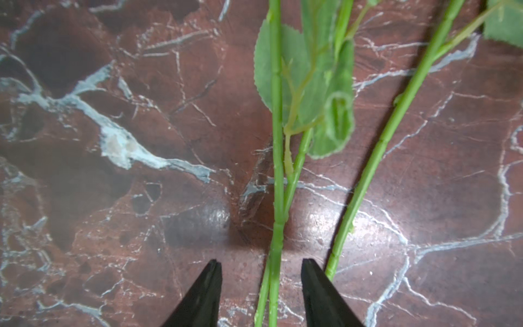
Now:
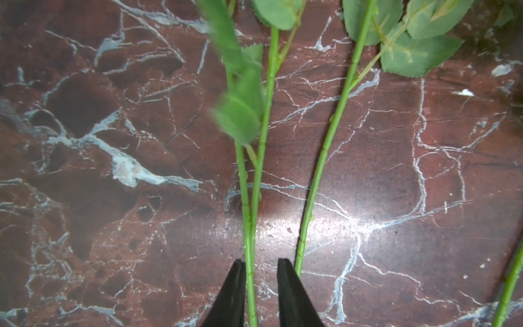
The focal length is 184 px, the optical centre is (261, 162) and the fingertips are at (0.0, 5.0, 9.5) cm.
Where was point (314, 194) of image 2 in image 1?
[360, 200]
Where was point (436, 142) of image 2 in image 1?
out of view
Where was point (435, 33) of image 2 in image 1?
out of view
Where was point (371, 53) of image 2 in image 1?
[472, 8]
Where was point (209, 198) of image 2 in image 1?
[222, 192]
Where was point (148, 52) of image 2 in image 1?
out of view
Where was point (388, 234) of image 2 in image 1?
[446, 259]
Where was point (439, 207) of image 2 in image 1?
[521, 232]
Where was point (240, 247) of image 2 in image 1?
[256, 256]
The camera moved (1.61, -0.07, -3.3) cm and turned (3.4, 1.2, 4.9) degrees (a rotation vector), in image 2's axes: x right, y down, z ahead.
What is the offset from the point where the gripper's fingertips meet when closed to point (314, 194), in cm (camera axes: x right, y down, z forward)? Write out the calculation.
Same point in image 1: (360, 200)
Lens distortion: small
With the camera's turn undone = (360, 200) rotated by (-3.4, -1.2, -4.9) degrees = (360, 203)
Disparity in x = 360 − 314 = 46 px
Pixels from centre = 360 − 261 = 99 px
Depth = (focal length × move right − pixels from centre × move ahead) ÷ disparity = (184 × 1.61 − 99 × (-3.3)) ÷ 46 = (296.24 − (-326.7)) ÷ 46 = 622.94 ÷ 46 = 13.5 cm
Right of the camera = (x − centre x) × depth ÷ focal length = (314 − 261) × 13.5 ÷ 184 = 3.9 cm
Down from the camera = (y − centre y) × depth ÷ focal length = (194 − 162) × 13.5 ÷ 184 = 2.3 cm
From the fingertips = (right, down, depth) − fingertips = (3.9, 2.3, 13.5) − (0.0, 5.0, 9.5) = (3.9, -2.7, 4.0) cm
Is that point where the fingertips would close? no
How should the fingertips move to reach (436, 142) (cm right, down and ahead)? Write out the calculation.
Same point in image 1: out of view, so can't triangulate
Depth by eye ≈ 13.5 cm
Right of the camera = (x − centre x) × depth ÷ focal length = (436 − 261) × 13.5 ÷ 184 = 12.8 cm
Down from the camera = (y − centre y) × depth ÷ focal length = (142 − 162) × 13.5 ÷ 184 = -1.5 cm
From the fingertips = (right, down, depth) − fingertips = (12.8, -1.5, 13.5) − (0.0, 5.0, 9.5) = (12.8, -6.5, 4.0) cm
Is that point where the fingertips would close? no
